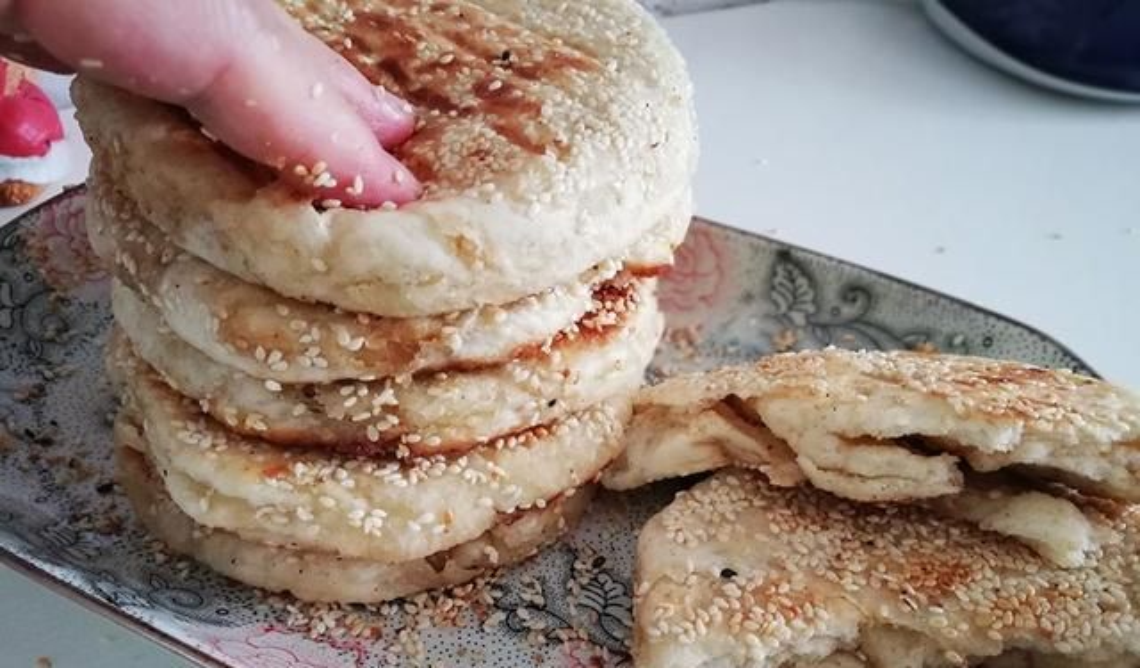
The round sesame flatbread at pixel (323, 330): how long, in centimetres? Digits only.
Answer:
10.0
